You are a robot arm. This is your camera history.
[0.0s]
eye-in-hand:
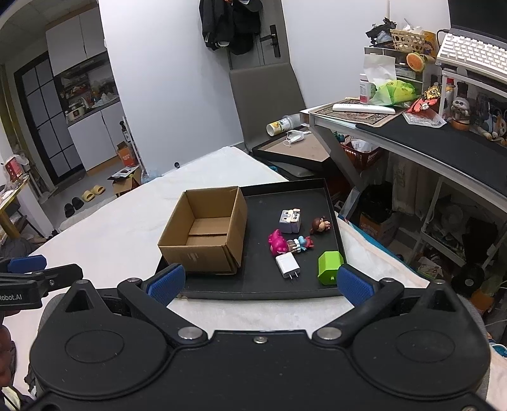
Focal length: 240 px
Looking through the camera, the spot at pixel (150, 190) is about 33.3 inches away.
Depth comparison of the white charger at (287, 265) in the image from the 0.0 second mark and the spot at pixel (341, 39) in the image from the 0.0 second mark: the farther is the spot at pixel (341, 39) in the image from the 0.0 second mark.
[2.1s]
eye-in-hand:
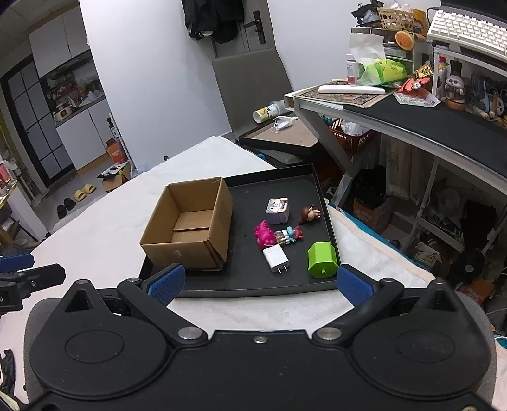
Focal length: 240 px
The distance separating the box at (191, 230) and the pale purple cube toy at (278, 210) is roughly 8.5 inches.
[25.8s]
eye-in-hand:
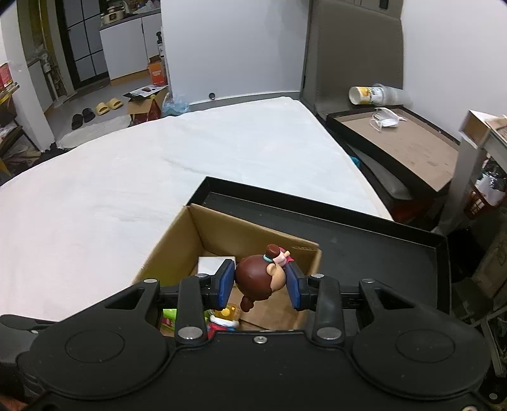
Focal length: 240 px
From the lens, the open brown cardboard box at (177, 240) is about 9.6 inches away.
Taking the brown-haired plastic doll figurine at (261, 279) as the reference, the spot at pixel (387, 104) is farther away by 21.2 inches.
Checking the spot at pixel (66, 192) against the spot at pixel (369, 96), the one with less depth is the spot at pixel (66, 192).
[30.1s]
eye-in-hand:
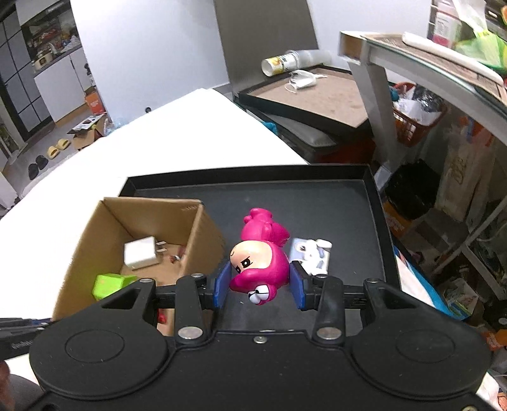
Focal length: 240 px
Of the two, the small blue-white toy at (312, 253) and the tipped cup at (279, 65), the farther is the tipped cup.
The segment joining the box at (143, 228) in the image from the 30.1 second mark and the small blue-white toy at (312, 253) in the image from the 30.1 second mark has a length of 8.5 inches.
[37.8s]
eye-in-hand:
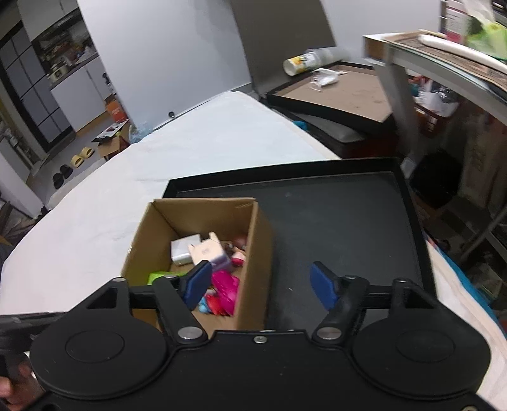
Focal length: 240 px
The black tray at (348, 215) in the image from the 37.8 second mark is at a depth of 13.0 inches.
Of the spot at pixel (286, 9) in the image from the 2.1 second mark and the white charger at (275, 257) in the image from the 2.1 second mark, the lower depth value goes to the white charger at (275, 257) in the image from the 2.1 second mark.
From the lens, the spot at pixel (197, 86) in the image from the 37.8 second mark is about 55.6 inches away.
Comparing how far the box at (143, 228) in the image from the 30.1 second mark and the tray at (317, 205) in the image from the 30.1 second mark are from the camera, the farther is the tray.
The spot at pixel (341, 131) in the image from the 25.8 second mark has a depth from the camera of 21.0 inches.
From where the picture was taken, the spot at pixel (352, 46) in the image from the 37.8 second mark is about 27.4 inches away.
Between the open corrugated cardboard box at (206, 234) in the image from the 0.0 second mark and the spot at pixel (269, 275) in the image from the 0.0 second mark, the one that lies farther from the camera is the open corrugated cardboard box at (206, 234) in the image from the 0.0 second mark.
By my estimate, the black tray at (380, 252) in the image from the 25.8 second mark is 12.2 inches from the camera.
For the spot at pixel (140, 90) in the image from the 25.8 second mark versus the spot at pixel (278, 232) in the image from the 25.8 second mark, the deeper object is the spot at pixel (140, 90) in the image from the 25.8 second mark.
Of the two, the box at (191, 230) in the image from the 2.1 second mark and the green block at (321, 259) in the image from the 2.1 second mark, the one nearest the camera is the green block.
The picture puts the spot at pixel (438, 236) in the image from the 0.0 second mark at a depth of 25.4 inches.
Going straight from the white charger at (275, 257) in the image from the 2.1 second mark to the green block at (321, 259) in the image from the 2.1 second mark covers 3.7 inches.
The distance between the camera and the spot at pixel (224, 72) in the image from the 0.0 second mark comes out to 65.1 inches.
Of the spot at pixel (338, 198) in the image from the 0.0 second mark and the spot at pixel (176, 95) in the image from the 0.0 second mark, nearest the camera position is the spot at pixel (338, 198) in the image from the 0.0 second mark.
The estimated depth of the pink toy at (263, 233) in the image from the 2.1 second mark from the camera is 18.3 inches.
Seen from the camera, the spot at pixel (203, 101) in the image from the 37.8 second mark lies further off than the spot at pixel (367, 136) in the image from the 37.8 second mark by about 41.0 inches.
